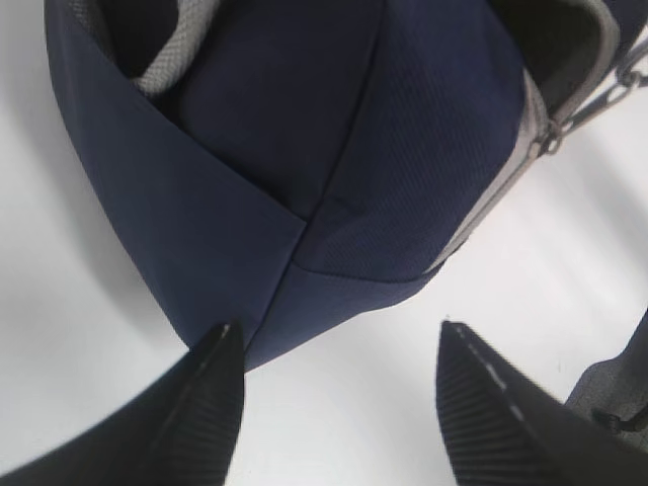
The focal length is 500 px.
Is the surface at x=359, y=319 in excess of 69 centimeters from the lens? Nope
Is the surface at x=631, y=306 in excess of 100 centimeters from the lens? Nope
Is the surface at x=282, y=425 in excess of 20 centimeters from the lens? Yep
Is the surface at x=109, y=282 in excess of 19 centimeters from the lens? Yep
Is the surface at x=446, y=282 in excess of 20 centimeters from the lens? Yep
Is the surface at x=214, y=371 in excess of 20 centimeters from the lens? Nope
